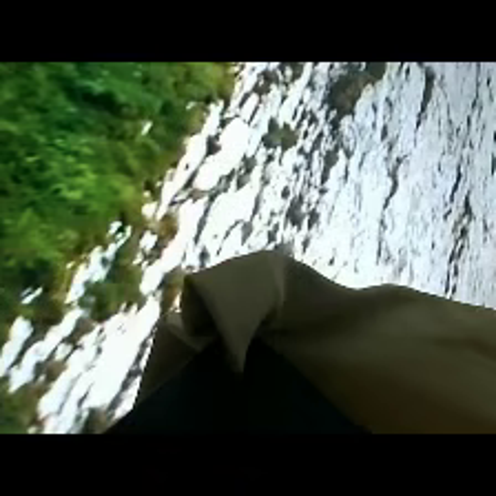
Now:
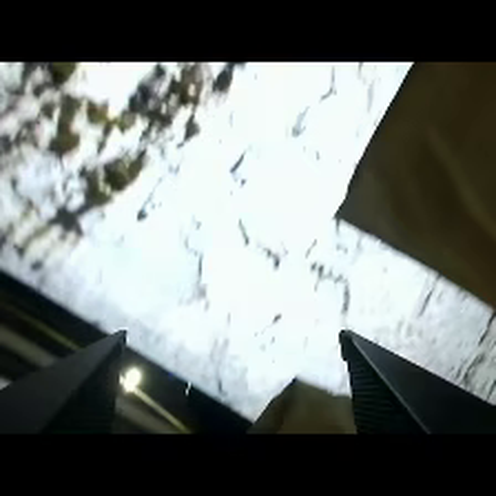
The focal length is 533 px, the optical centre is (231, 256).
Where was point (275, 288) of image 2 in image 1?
out of view
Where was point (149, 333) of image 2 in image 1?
out of view
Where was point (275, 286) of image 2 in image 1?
out of view
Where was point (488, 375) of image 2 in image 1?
out of view
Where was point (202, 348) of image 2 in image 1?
out of view
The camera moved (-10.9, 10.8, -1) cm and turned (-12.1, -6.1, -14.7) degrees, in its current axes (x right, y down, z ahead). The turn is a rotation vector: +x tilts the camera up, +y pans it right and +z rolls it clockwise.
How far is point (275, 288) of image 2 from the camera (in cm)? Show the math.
Match in image 1: out of view, so can't triangulate
Estimated depth ≈ 37.0 cm
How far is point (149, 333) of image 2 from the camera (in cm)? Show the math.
Match in image 1: out of view, so can't triangulate
Estimated depth ≈ 38.1 cm
